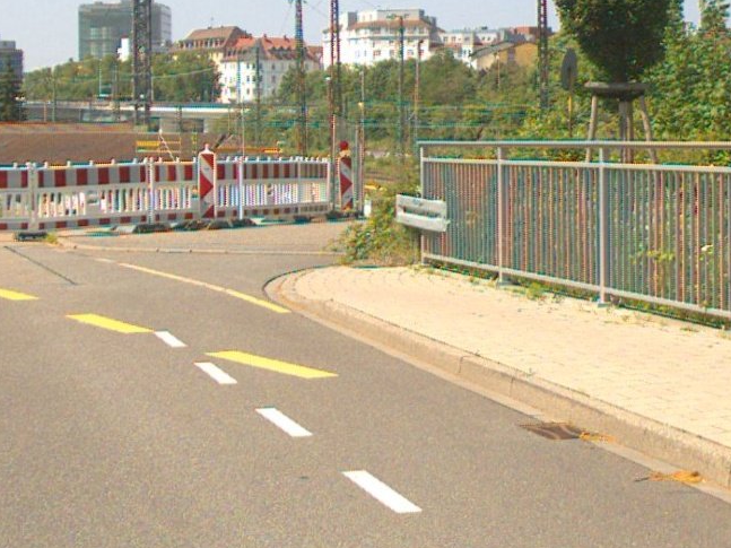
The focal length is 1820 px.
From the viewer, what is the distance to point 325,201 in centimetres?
3465

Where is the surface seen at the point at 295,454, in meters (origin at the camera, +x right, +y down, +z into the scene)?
(-0.34, 0.85, 9.11)

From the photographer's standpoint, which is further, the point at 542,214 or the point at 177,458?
the point at 542,214

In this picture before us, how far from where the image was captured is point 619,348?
11978mm

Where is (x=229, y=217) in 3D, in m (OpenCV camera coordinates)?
(-2.25, -0.90, 30.62)

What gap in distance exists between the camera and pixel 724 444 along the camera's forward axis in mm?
8529

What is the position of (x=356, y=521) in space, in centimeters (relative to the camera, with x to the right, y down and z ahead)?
(-3, 95, 752)

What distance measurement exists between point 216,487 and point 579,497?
64.3 inches

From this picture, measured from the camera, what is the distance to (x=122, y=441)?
9580 mm

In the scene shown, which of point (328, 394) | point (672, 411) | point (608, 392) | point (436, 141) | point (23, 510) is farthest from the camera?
point (436, 141)

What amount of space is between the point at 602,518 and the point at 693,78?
26.4 m

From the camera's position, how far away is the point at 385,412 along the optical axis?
10.4 meters

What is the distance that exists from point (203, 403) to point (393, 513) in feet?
11.0

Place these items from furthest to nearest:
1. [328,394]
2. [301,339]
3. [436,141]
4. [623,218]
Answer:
[436,141]
[623,218]
[301,339]
[328,394]

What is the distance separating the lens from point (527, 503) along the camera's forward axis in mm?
7949

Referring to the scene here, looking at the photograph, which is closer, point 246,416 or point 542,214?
point 246,416

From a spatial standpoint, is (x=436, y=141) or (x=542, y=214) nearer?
(x=542, y=214)

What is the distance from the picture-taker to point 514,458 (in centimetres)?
895

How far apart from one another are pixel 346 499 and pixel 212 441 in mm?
1783

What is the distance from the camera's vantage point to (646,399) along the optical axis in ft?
32.5

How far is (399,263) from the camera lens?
20454 millimetres

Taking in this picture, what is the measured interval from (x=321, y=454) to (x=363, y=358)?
386 cm

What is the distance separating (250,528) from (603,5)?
13.1 meters
